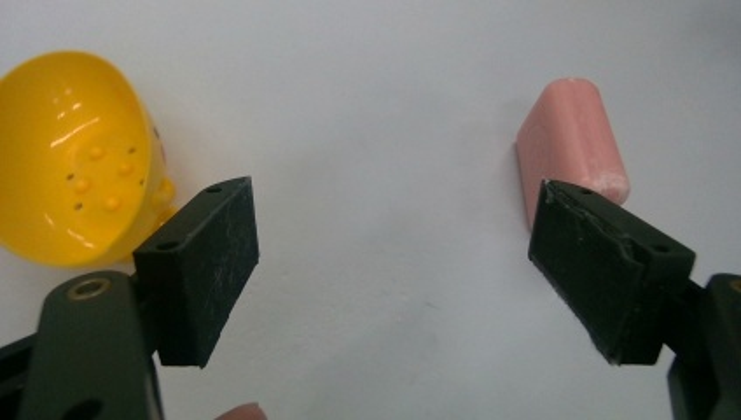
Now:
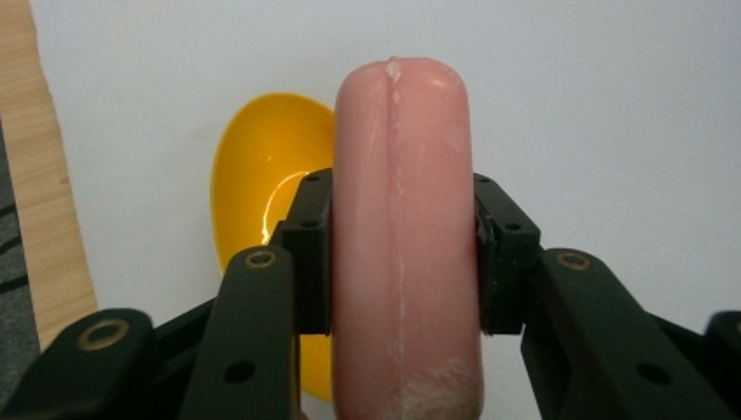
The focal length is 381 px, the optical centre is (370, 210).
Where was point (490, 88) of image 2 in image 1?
[292, 65]
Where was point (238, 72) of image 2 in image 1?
hidden
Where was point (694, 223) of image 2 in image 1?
[464, 144]
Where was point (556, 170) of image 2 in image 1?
[345, 117]
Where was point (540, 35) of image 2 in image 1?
[339, 26]
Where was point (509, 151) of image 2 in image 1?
[304, 107]
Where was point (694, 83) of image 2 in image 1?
[465, 47]
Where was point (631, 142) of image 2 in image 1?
[412, 92]
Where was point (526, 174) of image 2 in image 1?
[318, 122]
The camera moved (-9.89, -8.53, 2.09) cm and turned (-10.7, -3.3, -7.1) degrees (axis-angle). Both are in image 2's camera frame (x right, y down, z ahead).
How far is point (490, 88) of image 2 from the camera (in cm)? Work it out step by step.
In image 1: (292, 65)
Lens distortion: small
With the camera's turn undone = (292, 65) rotated by (10.7, 3.3, 7.1) degrees = (333, -30)
Parallax in x = 333 - 490 = -157 px
Pixels from centre = 333 - 370 = -37 px
Depth = (focal length * move right - pixels from centre * move ahead) / parallax = (381 * (-9.89) - (-37) * 2.09) / (-157) = (-3768.09 - (-77.33)) / (-157) = -3690.76 / (-157) = 23.5 cm
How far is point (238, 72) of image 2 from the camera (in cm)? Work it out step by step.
In image 1: hidden, so can't triangulate
Depth by eye ≈ 22.7 cm
